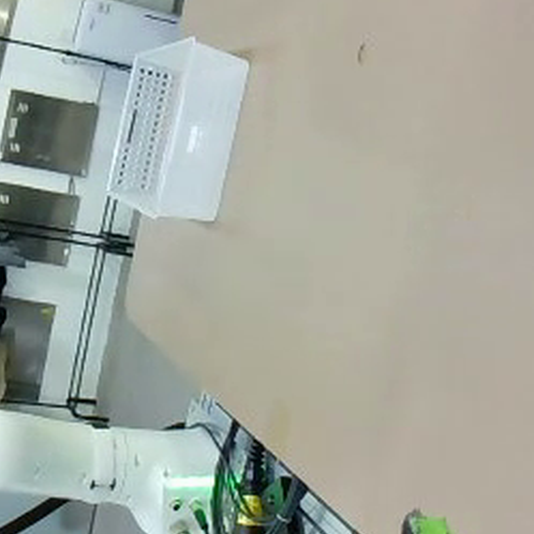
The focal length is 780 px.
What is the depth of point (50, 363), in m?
4.397
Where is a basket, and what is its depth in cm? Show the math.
Location: (179, 127)
Edges: (159, 216), (196, 42)
Apparent size = sqrt((196 - 159)**2 + (216 - 42)**2) = 178 px
True size ~ 19.8 cm
Depth = focal length * true size / apparent size = 780 * 19.8 / 178 = 86.8 cm
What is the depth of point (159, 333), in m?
1.023
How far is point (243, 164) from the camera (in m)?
0.839
